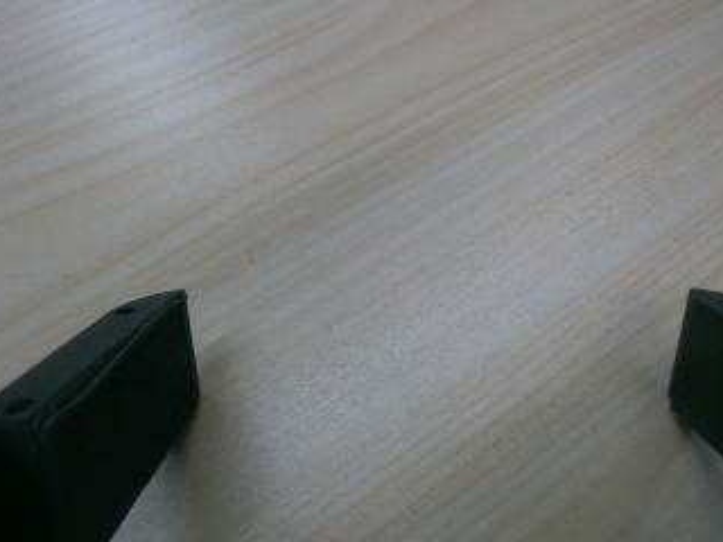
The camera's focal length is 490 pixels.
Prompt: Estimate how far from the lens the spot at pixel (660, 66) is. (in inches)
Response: 5.3

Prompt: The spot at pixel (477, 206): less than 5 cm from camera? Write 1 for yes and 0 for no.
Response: 0

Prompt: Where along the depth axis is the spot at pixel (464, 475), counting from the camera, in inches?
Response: 3.4

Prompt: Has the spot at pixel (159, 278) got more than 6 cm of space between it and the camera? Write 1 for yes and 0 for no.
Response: 1

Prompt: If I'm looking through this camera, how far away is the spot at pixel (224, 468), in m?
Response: 0.089

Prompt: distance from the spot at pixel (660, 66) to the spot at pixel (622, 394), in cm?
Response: 10.0

